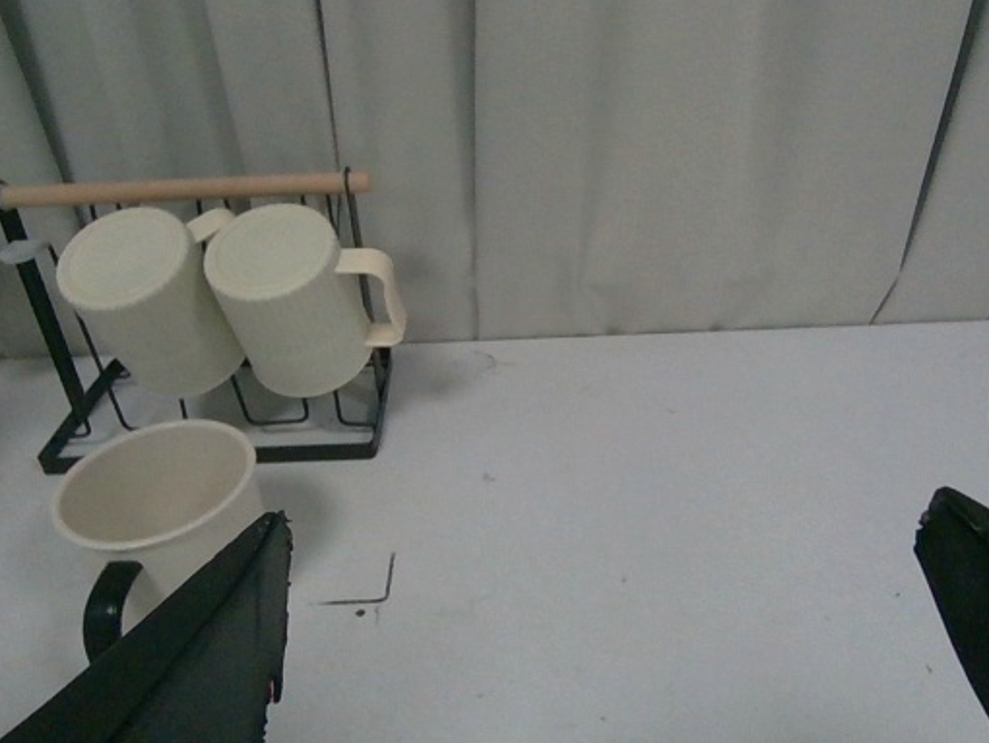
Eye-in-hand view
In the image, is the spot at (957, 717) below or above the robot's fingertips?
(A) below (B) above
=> (A) below
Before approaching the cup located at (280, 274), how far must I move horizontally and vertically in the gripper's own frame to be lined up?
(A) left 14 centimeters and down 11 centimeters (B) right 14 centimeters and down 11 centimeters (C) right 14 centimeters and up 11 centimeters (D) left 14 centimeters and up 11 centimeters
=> (A) left 14 centimeters and down 11 centimeters
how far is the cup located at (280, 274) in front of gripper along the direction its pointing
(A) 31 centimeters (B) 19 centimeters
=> (A) 31 centimeters
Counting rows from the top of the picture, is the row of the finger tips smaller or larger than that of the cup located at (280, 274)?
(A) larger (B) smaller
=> (A) larger
